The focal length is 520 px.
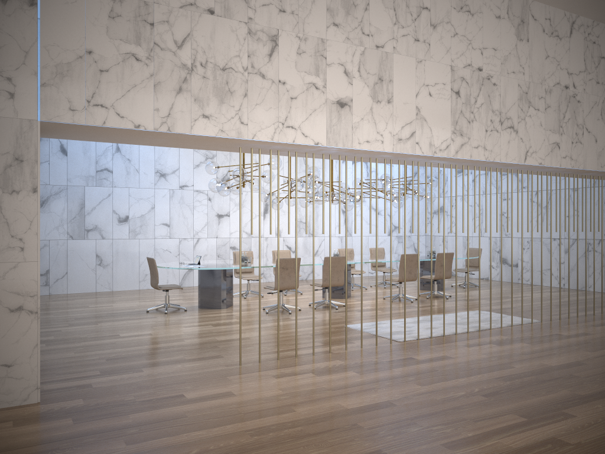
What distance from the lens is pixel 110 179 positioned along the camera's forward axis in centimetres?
1255

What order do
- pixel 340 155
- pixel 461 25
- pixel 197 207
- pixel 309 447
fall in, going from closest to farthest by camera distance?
pixel 309 447
pixel 340 155
pixel 461 25
pixel 197 207

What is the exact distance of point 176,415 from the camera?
4320 mm

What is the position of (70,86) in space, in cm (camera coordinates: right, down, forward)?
(-211, -128, 477)

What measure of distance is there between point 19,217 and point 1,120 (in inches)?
33.1

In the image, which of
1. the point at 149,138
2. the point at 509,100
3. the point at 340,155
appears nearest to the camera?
the point at 149,138

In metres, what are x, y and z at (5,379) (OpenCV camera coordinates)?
(-2.56, 1.31, 4.51)

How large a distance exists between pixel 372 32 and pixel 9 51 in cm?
400

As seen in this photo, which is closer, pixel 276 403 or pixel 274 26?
pixel 276 403

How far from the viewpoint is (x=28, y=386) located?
4600 millimetres

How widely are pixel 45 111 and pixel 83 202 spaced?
320 inches

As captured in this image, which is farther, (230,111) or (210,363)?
(210,363)

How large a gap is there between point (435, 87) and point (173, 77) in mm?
3543

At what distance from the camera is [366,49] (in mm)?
6413

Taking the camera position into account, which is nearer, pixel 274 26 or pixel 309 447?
pixel 309 447

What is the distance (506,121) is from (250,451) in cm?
609

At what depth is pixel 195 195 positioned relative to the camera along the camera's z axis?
1359cm

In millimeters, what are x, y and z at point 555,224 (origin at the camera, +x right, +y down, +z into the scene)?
(6476, -53, 13434)

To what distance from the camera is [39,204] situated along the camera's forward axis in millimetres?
4642

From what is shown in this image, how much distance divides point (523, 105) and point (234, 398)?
6053 mm

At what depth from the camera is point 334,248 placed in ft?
51.6

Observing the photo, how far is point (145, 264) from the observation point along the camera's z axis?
13.0 metres

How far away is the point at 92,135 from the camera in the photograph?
539cm
